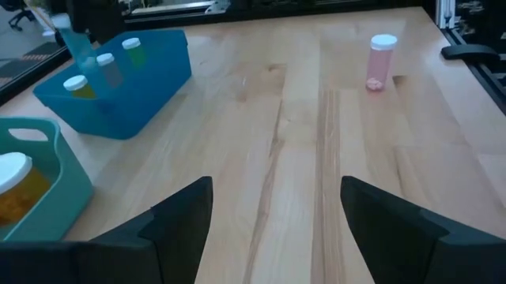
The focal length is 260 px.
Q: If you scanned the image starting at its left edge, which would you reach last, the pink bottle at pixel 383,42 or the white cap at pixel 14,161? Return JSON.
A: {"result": "the pink bottle"}
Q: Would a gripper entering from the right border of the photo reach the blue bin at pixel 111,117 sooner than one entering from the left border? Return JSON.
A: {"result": "no"}
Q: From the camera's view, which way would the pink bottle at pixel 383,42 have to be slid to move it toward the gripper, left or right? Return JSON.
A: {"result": "left"}
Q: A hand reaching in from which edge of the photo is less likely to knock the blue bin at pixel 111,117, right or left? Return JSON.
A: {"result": "right"}
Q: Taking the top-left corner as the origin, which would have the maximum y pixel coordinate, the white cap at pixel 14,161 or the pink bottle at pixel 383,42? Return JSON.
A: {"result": "the white cap"}
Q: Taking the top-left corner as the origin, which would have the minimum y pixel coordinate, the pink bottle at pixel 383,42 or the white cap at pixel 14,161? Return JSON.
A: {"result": "the pink bottle"}
